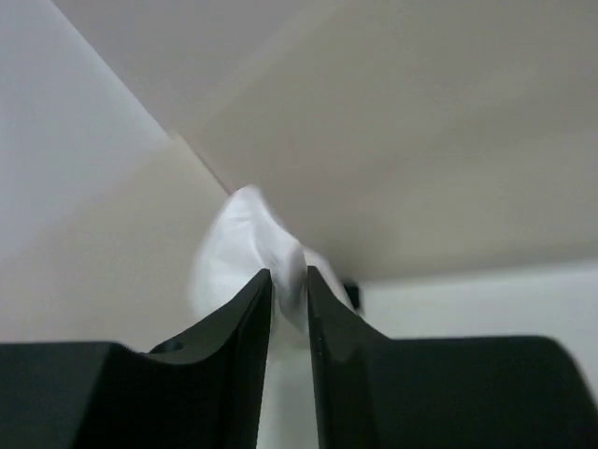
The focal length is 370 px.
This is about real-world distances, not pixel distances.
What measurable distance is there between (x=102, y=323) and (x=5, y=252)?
0.704 feet

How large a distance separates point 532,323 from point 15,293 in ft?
2.776

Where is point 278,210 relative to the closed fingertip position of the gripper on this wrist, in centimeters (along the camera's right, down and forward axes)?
(-4.9, -6.1, 76.5)

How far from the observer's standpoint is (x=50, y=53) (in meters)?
0.734

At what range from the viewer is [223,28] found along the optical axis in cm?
61.4

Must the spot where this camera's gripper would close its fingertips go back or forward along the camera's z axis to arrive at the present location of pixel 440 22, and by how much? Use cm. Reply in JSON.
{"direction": "forward", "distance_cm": 30.7}

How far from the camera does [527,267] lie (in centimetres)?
58.4

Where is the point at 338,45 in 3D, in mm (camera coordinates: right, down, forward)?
(56, -269, 539)

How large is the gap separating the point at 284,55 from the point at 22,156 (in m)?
0.523

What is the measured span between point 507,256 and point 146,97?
2.722 feet

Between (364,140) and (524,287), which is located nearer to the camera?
(524,287)

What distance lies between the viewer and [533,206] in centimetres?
57.4

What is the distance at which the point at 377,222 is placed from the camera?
2.526 feet

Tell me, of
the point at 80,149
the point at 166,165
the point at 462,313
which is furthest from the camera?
the point at 166,165

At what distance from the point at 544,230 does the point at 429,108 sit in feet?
0.922

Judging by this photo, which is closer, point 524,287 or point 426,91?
point 426,91

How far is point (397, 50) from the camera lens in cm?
50.6

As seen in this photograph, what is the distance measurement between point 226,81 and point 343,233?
40.8 cm

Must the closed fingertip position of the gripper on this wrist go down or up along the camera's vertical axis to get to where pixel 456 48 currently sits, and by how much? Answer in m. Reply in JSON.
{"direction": "up", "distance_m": 0.250}

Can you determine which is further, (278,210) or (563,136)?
(278,210)

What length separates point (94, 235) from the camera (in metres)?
0.748

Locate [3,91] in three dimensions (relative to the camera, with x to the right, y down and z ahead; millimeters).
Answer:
(-550, -253, 673)

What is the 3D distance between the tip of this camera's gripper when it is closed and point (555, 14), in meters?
0.457

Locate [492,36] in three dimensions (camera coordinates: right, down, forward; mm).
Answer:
(233, -232, 440)

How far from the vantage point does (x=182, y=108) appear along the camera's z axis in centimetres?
81.5

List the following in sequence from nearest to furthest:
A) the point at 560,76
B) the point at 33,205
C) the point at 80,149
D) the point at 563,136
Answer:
1. the point at 560,76
2. the point at 563,136
3. the point at 33,205
4. the point at 80,149

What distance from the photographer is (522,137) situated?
0.509 meters
